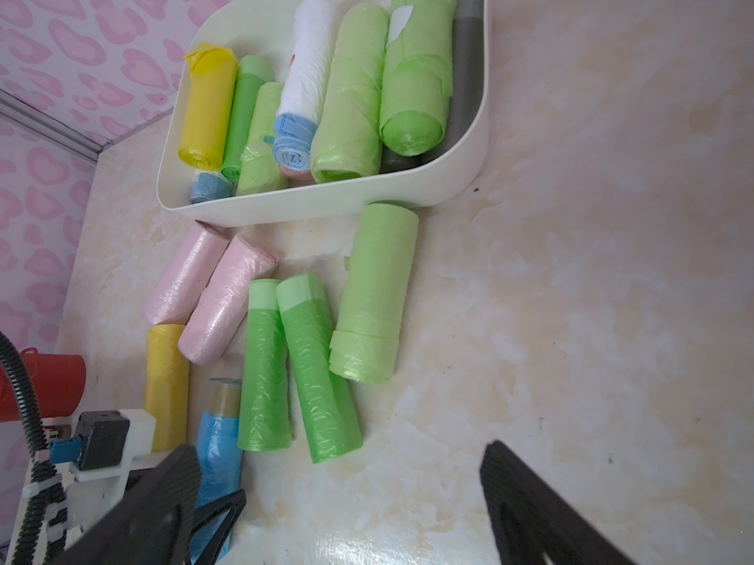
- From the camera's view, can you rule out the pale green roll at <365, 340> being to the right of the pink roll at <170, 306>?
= no
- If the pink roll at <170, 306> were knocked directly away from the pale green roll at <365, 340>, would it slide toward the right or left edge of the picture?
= left
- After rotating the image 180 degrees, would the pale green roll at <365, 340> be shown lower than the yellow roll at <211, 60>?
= no
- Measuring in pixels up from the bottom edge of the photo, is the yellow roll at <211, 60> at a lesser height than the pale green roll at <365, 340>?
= no
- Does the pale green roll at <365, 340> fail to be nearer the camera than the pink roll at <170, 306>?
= no
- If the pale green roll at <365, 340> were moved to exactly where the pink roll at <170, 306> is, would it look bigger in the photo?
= no
